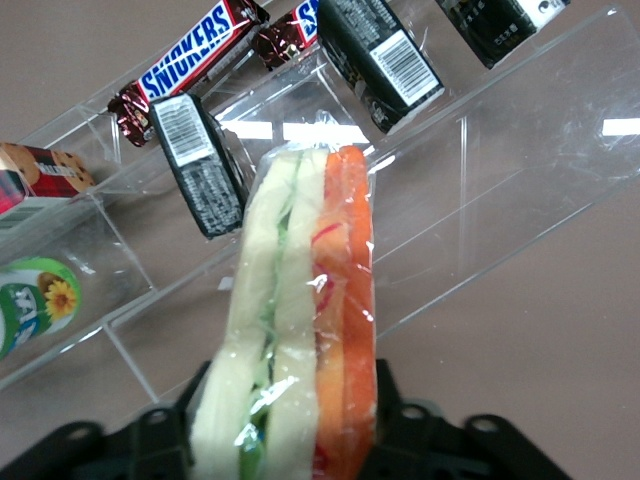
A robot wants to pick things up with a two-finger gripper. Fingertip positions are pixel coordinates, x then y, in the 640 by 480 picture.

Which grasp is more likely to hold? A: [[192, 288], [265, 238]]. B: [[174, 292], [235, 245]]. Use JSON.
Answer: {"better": "B", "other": "finger_hits_object"}

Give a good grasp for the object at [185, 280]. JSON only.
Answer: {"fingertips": [[167, 293], [240, 242]]}

